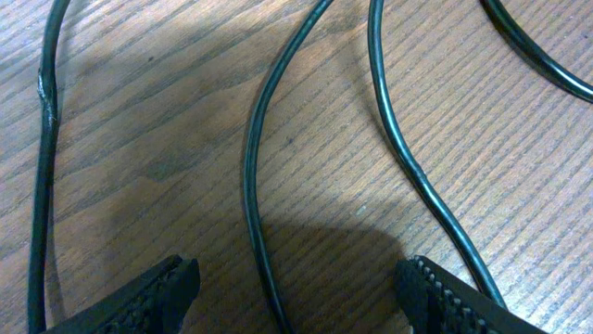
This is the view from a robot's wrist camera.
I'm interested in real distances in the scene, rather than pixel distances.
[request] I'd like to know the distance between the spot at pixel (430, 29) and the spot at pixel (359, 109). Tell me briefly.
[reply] Looks like 46 millimetres.
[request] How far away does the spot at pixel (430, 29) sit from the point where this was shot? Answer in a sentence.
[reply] It's about 122 millimetres away.
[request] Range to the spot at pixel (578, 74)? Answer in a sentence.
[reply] It's about 114 millimetres away.
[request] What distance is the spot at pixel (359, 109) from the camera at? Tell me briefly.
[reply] 115 millimetres or so.
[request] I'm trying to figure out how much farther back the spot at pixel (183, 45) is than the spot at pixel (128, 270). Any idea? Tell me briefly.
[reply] 22 millimetres, approximately.
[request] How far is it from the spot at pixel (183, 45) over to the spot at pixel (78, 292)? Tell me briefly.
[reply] About 102 millimetres apart.
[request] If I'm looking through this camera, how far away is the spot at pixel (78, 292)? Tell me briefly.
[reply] Depth: 104 millimetres.
